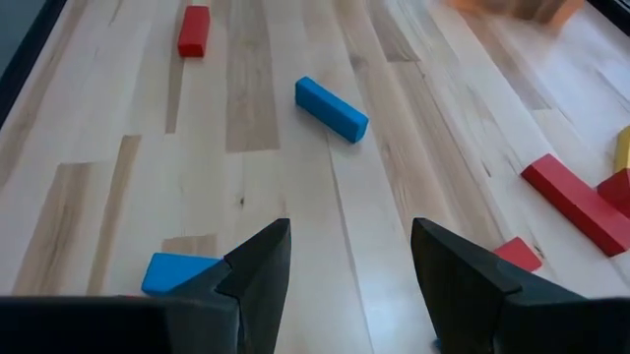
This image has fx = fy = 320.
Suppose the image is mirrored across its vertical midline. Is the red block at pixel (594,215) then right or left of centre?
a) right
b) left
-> b
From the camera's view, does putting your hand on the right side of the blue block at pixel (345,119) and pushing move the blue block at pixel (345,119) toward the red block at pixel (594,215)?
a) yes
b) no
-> b
